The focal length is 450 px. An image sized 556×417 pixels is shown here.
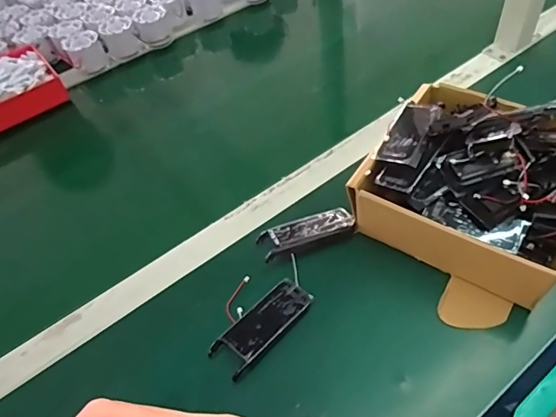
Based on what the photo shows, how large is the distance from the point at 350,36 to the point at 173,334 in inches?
56.68

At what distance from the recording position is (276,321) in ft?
1.438

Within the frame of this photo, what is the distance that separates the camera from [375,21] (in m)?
2.067

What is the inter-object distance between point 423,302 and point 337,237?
115 millimetres

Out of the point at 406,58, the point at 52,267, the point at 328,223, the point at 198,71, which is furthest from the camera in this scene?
the point at 406,58

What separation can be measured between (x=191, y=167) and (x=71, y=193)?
261mm

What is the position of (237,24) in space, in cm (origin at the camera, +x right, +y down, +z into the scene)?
(-7.6, -36.1, 90.5)

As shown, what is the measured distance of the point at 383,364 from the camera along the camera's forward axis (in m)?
0.423

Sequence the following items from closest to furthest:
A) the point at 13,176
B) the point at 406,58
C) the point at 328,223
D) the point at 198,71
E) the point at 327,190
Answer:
1. the point at 328,223
2. the point at 327,190
3. the point at 13,176
4. the point at 198,71
5. the point at 406,58

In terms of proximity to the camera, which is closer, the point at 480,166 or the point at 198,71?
the point at 480,166

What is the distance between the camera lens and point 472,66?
0.674 metres

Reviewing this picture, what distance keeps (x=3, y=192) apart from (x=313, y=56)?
2.288ft

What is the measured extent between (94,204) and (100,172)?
0.087 meters

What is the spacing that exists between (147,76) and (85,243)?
16.39 inches

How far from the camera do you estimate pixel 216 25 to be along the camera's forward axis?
88.2 cm

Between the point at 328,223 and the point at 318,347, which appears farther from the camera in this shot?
the point at 328,223

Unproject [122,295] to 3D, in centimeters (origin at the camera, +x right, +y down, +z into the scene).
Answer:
(-16.6, 9.4, 50.0)

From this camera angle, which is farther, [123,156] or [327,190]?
[123,156]

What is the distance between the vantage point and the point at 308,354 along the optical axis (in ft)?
1.434

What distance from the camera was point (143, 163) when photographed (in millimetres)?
980

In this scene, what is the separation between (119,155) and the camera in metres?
0.924

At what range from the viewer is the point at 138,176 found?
3.281 feet

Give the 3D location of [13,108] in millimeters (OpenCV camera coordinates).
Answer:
(-394, -149, 713)
